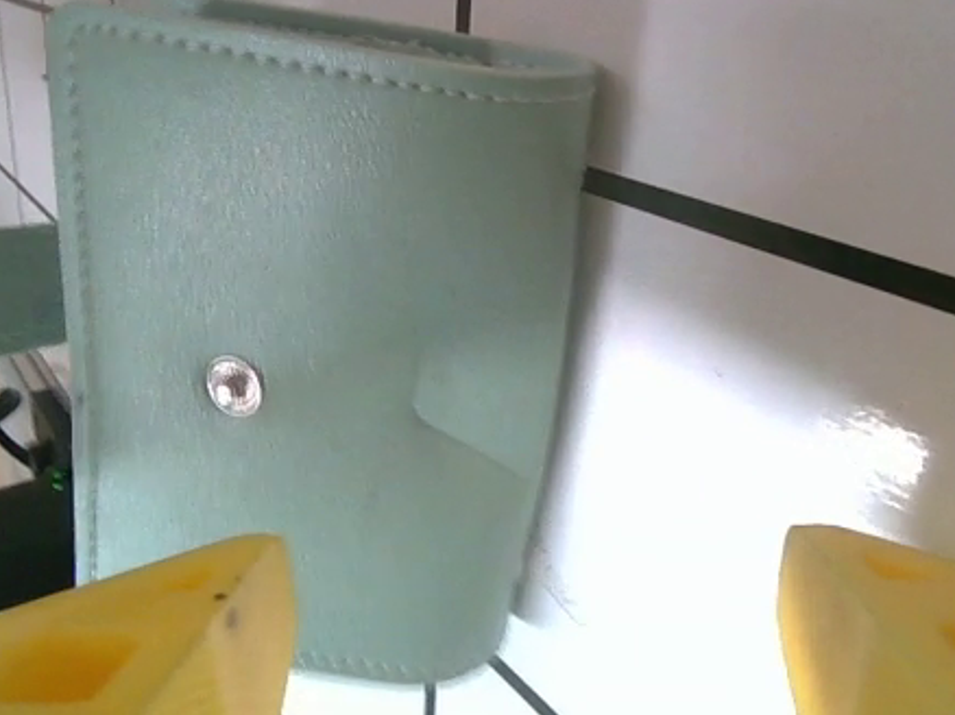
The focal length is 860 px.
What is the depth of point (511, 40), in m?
0.136
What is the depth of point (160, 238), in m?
0.119
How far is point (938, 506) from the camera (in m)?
0.094
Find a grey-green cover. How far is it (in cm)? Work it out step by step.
Position in the image: (330, 199)
Edges: (67, 314), (559, 369)
Size in the image = √((559 − 67)² + (369 − 314)²) = 495 px
Actual size ≈ 7.2 cm
Depth = focal length × actual size ÷ size in the image = 860 × 7.2 ÷ 495 = 12.5 cm
